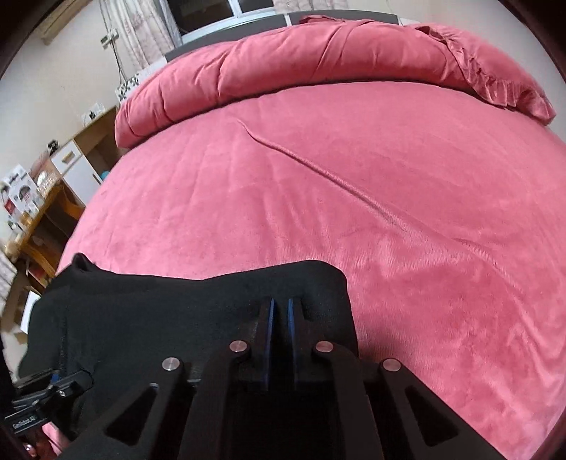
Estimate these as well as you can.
1. Give the range difference of the spot at pixel (201, 107) relative to the spot at pixel (431, 259). Use a full sentence.
The spot at pixel (201, 107) sits deeper in the scene than the spot at pixel (431, 259), by 349 mm.
2. Is the spot at pixel (273, 171) further away from the camera than the spot at pixel (319, 99)? Write 1 for yes and 0 for no.
0
3. Out of the spot at pixel (213, 206) and the spot at pixel (234, 303), which is closer in? Use a full sentence.
Between the spot at pixel (213, 206) and the spot at pixel (234, 303), the one that comes first in depth is the spot at pixel (234, 303).
